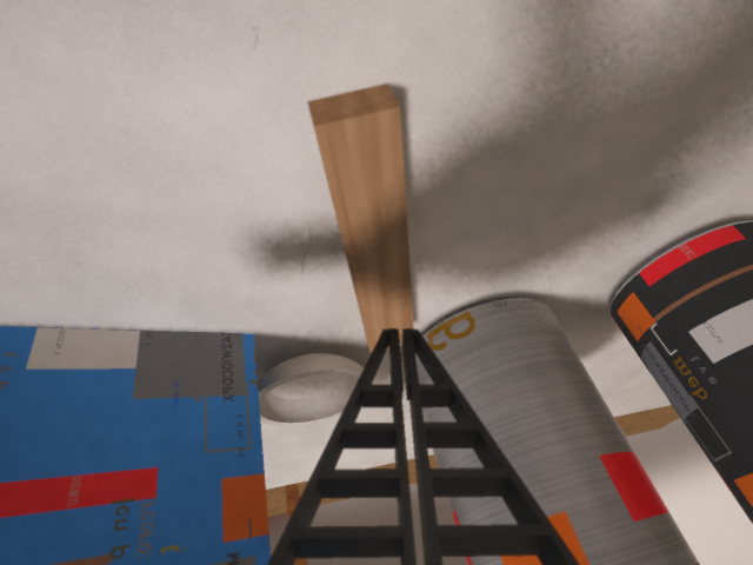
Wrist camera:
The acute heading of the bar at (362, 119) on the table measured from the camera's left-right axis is 84°.
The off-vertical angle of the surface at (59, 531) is 0°.
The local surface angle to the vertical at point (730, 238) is 0°.
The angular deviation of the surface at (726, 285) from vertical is 0°.
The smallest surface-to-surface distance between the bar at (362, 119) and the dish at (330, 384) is 11mm.
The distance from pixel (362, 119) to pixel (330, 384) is 143mm.
